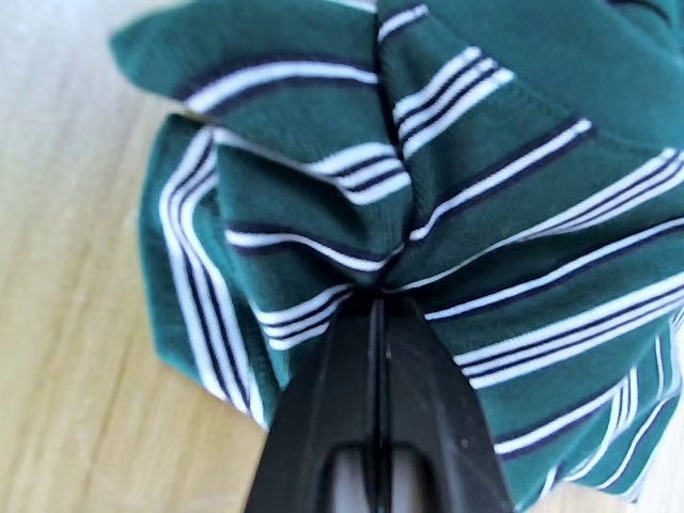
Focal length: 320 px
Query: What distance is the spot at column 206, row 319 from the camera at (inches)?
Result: Close to 3.4 inches.
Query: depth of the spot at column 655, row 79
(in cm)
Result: 8.7 centimetres from the camera.
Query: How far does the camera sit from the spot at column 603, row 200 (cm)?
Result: Roughly 8.4 centimetres.
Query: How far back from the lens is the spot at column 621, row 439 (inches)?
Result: About 5.7 inches from the camera.
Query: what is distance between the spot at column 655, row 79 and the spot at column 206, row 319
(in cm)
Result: About 13.8 centimetres.
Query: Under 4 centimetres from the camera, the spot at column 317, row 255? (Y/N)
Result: N.
